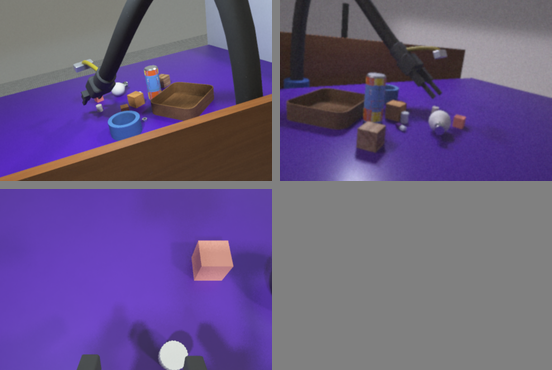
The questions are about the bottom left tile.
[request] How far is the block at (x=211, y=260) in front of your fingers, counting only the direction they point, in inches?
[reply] Still 3.6 inches.
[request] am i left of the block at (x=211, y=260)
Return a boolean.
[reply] true
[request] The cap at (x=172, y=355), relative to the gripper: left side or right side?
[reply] Confirmed: right.
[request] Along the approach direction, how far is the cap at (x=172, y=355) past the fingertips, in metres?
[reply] That'd be 0.026 metres.
